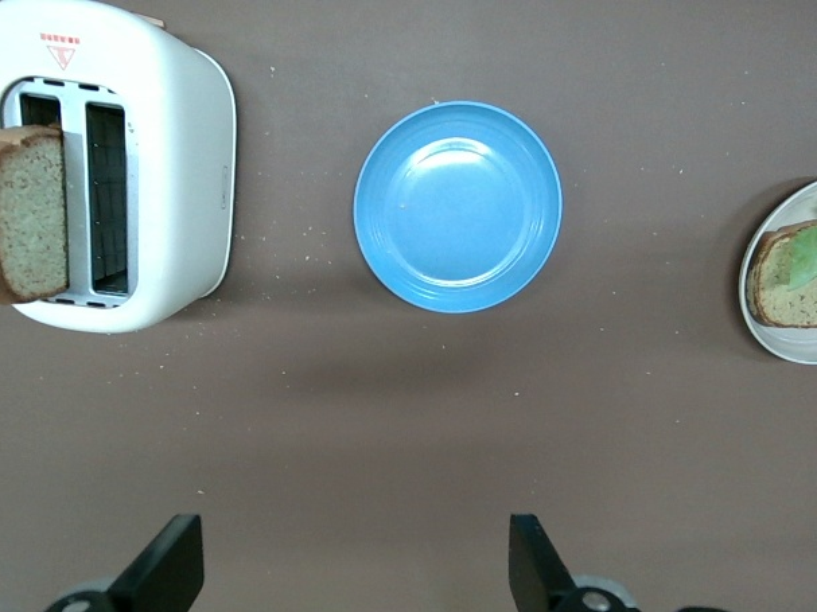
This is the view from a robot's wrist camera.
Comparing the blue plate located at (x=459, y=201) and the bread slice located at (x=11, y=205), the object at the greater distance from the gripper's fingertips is the blue plate.
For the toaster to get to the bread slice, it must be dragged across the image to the left.
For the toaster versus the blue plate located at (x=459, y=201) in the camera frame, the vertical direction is up.
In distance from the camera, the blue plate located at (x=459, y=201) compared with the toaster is farther.
